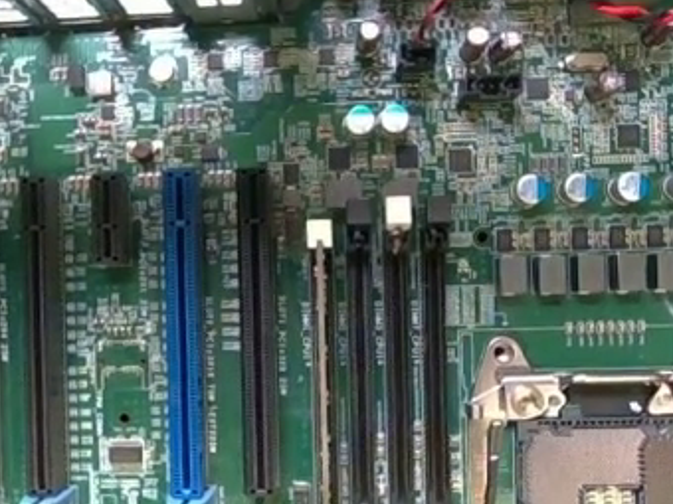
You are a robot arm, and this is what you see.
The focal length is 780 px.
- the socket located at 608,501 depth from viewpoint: 21.9 cm
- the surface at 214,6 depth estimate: 21.1 cm
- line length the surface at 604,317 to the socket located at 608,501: 5.1 cm
